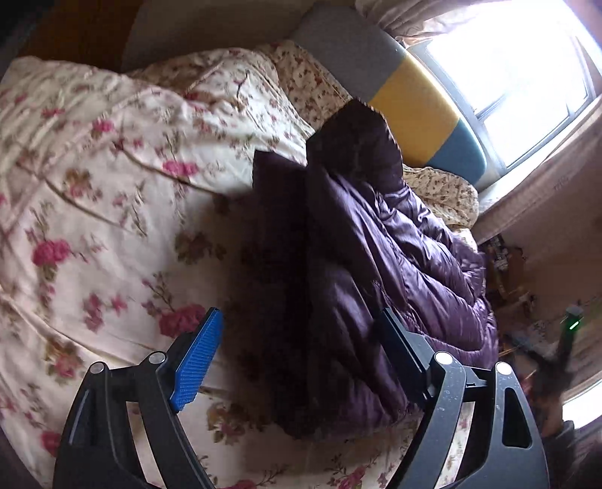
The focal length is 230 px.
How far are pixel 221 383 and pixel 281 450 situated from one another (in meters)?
0.061

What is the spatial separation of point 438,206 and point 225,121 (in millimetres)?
1051

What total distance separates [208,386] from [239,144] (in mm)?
215

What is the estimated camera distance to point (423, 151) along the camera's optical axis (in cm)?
82.3

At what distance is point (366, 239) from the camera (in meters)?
0.130

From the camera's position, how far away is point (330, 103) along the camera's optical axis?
0.676 metres

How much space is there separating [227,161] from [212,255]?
3.85 inches

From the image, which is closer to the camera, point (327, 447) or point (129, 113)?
point (327, 447)

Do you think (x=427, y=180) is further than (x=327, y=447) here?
Yes

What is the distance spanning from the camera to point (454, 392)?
5.1 centimetres

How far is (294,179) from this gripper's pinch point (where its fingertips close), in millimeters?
96

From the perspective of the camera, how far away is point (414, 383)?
0.070m

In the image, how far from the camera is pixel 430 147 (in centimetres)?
81.2

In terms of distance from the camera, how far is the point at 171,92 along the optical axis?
0.669 ft

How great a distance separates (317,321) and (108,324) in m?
0.118

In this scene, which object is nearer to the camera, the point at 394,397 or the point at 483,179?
the point at 394,397

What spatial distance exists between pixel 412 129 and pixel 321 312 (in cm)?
93.3

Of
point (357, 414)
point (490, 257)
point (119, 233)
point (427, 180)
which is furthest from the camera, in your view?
point (490, 257)

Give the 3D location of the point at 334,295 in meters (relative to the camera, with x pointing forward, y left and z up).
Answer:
(0.110, -0.015, -0.021)

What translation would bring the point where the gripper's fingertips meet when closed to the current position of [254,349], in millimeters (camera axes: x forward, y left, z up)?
(7, 31, -28)

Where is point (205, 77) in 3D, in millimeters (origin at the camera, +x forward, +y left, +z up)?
(296, 171, 307)

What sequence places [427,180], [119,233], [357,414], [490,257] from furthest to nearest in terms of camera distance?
[490,257] > [427,180] > [119,233] > [357,414]

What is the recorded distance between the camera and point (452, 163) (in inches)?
34.14

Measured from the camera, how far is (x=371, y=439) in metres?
0.145

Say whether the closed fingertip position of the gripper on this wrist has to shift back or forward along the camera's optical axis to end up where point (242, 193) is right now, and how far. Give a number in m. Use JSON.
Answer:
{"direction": "forward", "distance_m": 0.065}

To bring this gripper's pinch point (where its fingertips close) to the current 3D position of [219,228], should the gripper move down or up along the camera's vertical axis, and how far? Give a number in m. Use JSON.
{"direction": "up", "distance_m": 0.052}

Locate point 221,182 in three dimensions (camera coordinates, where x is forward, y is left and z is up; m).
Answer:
(0.187, 0.071, 0.060)
